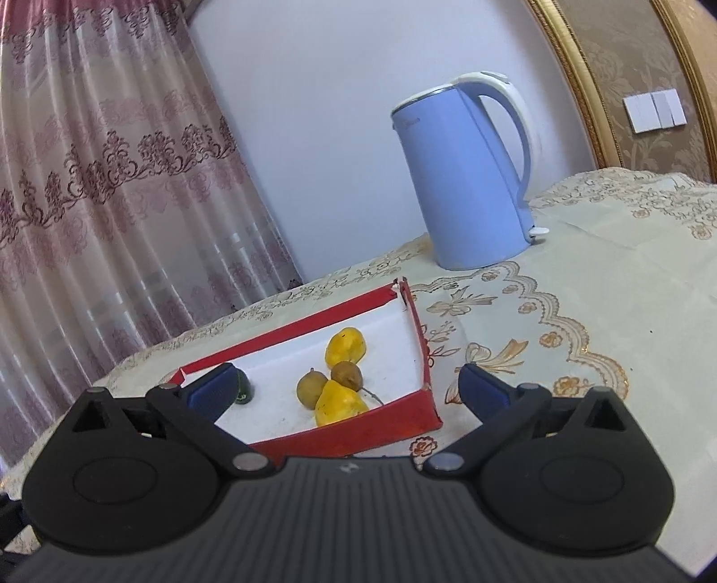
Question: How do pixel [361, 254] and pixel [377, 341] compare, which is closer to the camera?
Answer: pixel [377, 341]

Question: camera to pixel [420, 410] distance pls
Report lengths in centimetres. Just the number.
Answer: 18.5

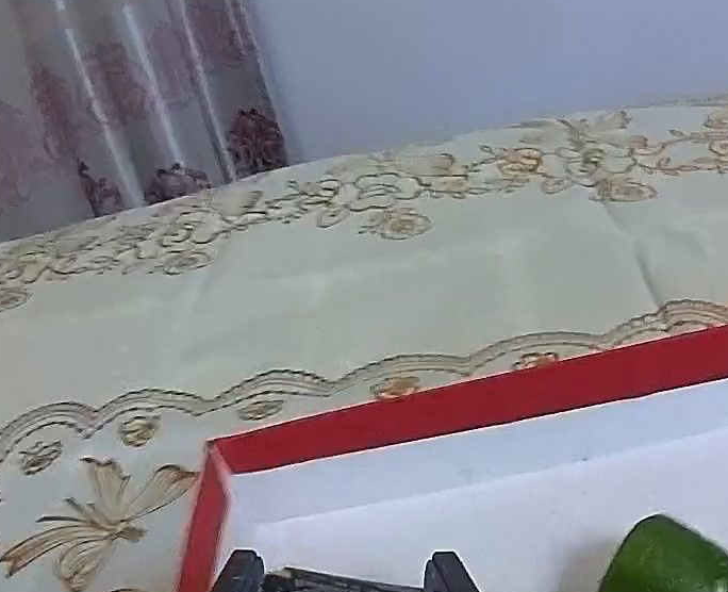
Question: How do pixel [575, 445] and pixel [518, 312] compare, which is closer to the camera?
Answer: pixel [575, 445]

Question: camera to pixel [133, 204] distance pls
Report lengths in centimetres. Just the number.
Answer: 113.0

